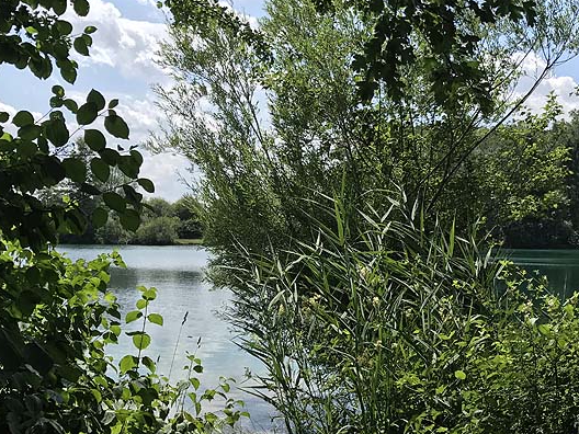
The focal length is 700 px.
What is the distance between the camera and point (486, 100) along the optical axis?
211 cm

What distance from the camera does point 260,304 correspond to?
4.56 meters

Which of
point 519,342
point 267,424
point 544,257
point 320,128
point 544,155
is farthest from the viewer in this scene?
point 544,257

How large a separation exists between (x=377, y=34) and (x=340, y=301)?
2781 mm

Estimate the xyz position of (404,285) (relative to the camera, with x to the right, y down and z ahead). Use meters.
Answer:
(0.74, 0.44, 4.45)

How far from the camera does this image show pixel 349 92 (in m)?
9.28

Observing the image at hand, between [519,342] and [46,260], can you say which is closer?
[46,260]

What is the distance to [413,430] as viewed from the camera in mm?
3368

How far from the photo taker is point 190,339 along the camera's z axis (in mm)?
12074

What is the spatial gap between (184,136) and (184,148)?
0.20m

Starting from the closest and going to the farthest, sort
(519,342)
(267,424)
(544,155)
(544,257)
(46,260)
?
(46,260)
(519,342)
(267,424)
(544,155)
(544,257)

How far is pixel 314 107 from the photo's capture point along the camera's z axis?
940 centimetres

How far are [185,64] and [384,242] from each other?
7002 mm

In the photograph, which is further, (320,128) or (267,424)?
(320,128)

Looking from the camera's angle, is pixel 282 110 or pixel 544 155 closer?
pixel 282 110

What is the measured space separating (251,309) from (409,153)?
16.9 ft

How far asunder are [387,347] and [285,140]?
6230mm

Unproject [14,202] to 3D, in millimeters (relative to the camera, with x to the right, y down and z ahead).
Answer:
(-522, -27, 1373)

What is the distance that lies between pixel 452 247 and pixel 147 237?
133ft

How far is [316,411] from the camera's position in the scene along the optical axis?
4.21m

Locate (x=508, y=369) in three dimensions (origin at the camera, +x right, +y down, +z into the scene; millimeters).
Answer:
(822, 575, 2551)

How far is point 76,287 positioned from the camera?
7.62 ft

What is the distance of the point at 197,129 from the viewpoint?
35.7 ft
